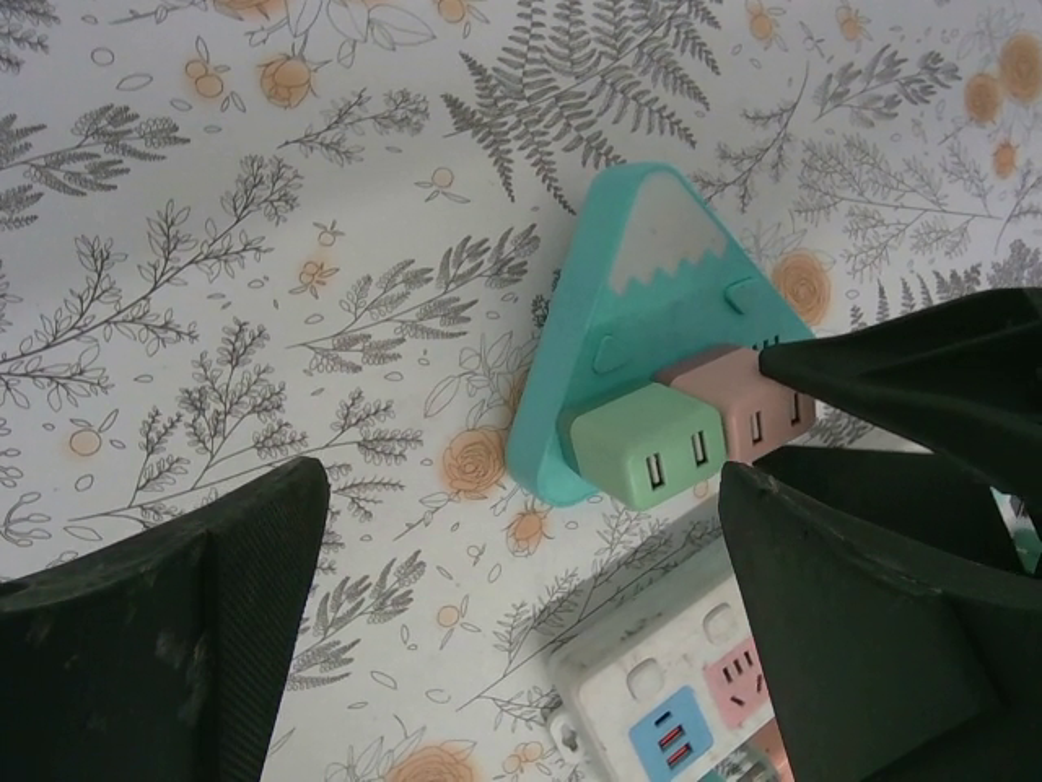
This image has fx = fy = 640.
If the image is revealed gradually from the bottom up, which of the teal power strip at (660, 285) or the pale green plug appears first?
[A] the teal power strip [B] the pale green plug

B

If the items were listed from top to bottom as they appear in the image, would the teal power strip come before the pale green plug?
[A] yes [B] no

A

